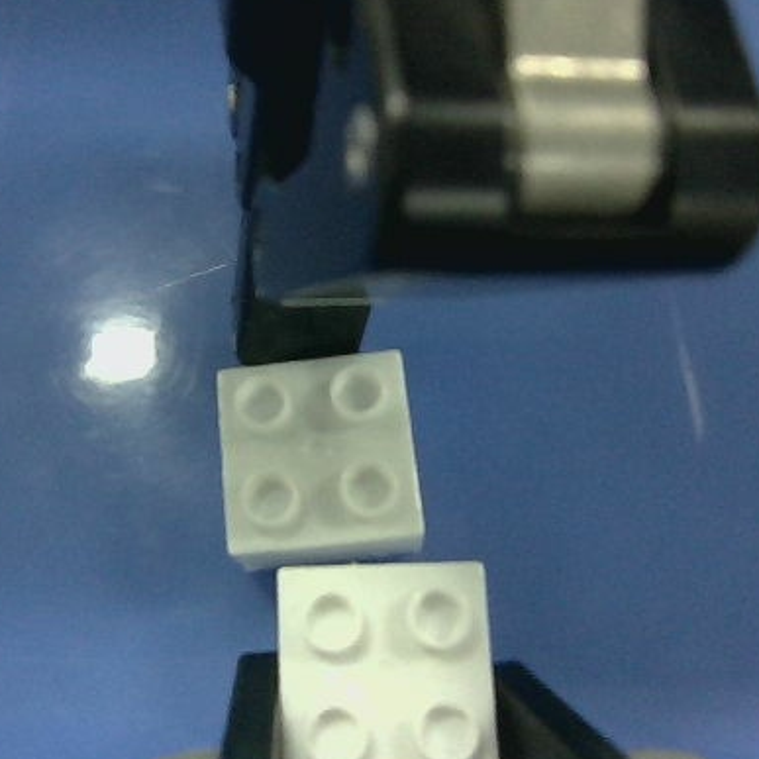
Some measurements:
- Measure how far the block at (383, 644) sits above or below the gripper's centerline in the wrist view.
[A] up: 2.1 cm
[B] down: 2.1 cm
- A
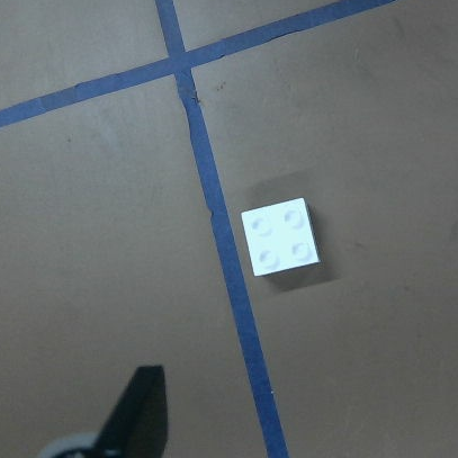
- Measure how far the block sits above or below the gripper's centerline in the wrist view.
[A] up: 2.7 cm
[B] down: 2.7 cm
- A
